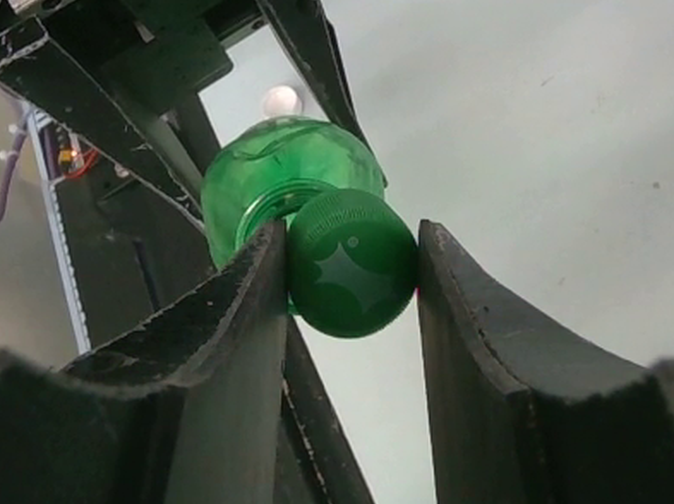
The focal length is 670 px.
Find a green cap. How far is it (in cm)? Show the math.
Location: (349, 244)
Edges: (353, 189), (353, 336)
Apparent size = 336 − 189 = 147 px
True size ≈ 3.0 cm
Distance from the camera = focal length × true size ÷ apparent size = 670 × 3.0 ÷ 147 = 13.7 cm
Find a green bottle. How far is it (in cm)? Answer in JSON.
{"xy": [295, 170], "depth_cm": 19.1}
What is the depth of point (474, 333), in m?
0.085
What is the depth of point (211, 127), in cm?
56.0
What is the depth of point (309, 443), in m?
0.422
